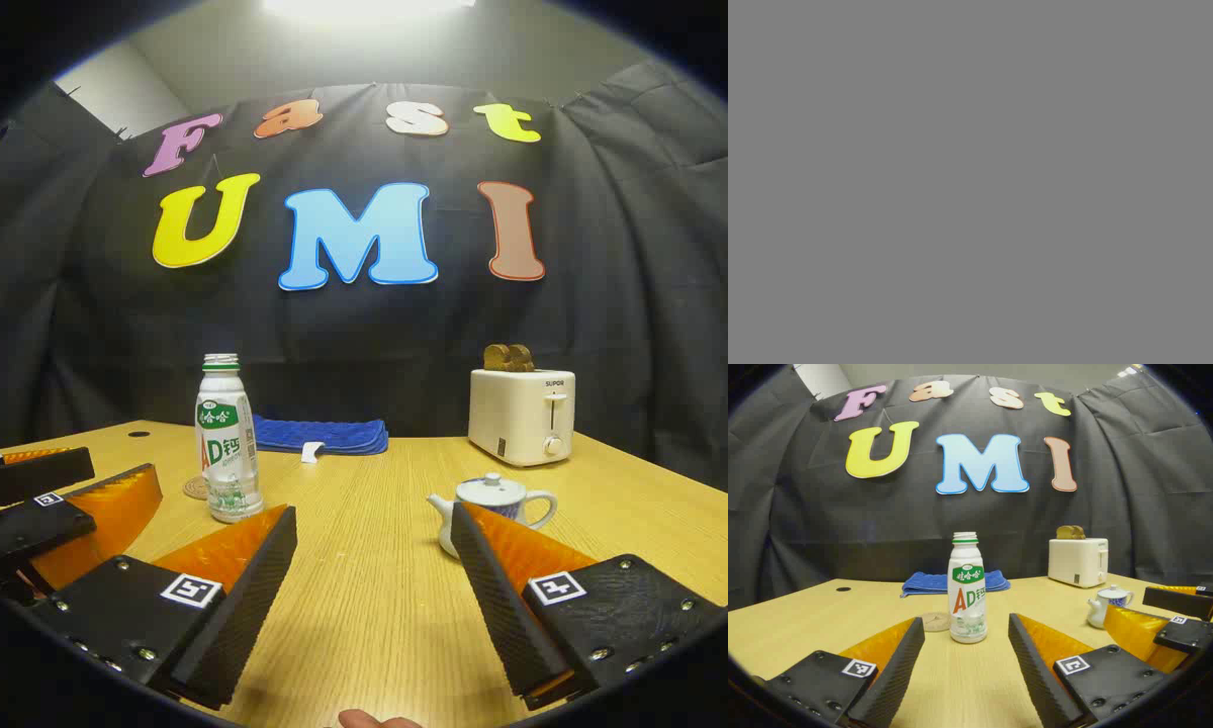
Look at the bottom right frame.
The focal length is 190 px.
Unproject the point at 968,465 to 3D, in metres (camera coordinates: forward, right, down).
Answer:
(0.633, -0.003, -0.338)

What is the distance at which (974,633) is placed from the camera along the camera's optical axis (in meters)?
0.27

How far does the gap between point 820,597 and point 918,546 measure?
407mm

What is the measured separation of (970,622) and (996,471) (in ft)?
1.94

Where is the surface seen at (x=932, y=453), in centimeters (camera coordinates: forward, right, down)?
(62.6, -14.2, -39.9)

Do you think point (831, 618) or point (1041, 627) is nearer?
point (1041, 627)

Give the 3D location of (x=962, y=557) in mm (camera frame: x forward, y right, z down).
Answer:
(261, -10, 19)

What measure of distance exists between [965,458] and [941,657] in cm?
68.9

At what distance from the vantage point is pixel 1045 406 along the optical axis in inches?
26.22

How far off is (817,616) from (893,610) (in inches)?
8.05

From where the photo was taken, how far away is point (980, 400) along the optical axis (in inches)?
25.13

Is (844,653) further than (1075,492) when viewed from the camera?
No

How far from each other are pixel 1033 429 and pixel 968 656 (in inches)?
36.47

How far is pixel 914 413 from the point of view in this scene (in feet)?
2.02

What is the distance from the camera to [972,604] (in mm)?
265

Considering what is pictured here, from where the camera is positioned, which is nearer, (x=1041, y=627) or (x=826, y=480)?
(x=1041, y=627)

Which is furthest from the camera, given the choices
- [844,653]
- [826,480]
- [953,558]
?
[826,480]

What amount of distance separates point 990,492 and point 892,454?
1.390 ft

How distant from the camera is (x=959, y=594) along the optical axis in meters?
0.27

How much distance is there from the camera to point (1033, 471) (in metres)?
0.66

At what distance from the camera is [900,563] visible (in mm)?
654

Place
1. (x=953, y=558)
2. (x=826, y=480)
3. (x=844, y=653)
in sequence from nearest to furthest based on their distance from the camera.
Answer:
(x=844, y=653)
(x=953, y=558)
(x=826, y=480)

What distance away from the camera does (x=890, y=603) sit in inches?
18.15
